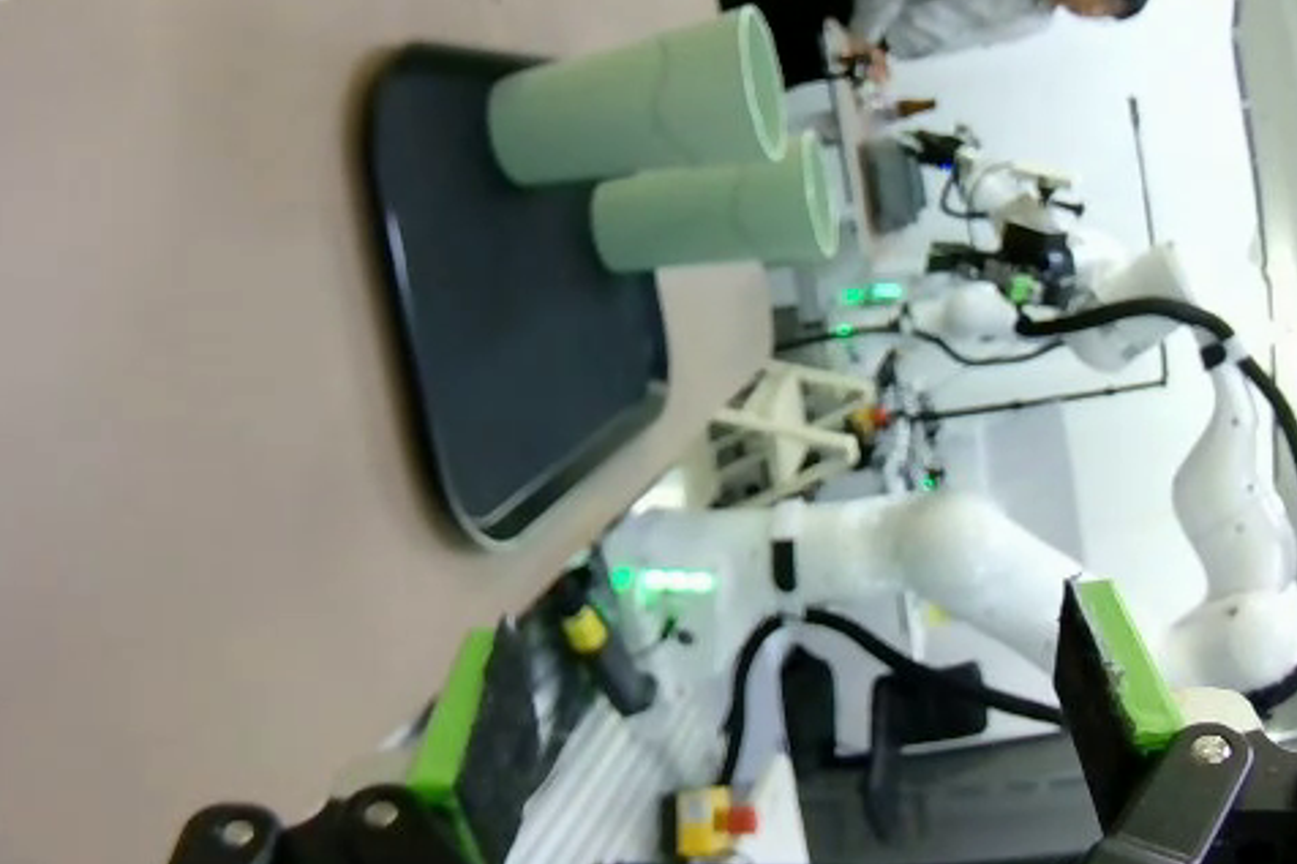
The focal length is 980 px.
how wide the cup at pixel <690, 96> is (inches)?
2.7in
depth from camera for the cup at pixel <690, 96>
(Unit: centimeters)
52.1cm
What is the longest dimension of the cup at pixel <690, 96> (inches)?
6.8in
